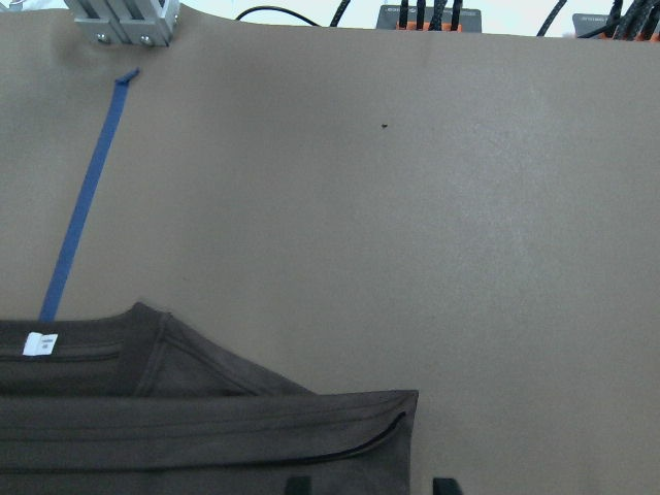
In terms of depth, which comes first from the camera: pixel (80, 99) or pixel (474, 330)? pixel (474, 330)
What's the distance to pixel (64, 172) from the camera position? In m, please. 0.318 m
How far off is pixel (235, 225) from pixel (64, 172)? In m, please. 0.128 m
